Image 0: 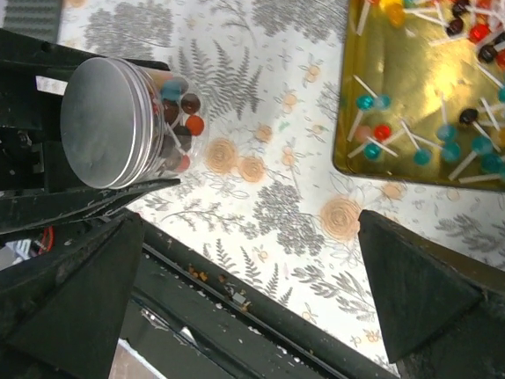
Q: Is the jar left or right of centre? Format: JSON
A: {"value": "left"}
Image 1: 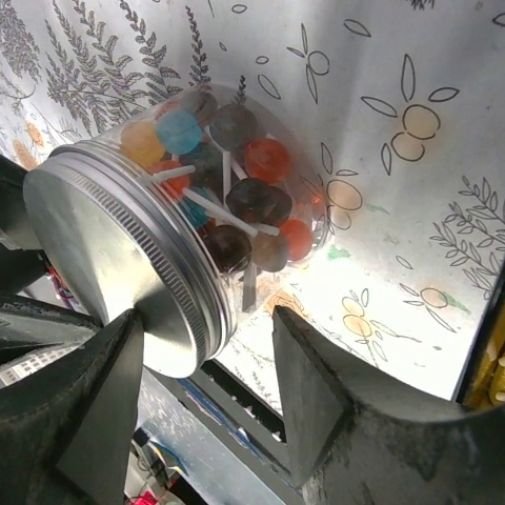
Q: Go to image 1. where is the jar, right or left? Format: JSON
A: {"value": "left"}
